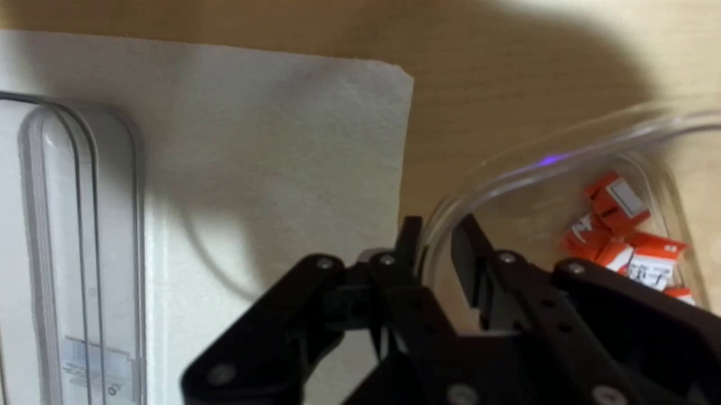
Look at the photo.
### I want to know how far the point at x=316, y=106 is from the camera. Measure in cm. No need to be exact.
22 centimetres

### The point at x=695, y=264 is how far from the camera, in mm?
202 millimetres

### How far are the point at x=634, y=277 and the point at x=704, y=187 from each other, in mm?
53 millimetres

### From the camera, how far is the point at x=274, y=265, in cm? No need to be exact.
25 centimetres

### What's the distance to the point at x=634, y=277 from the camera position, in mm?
196 millimetres

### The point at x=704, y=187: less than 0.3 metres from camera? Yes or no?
yes

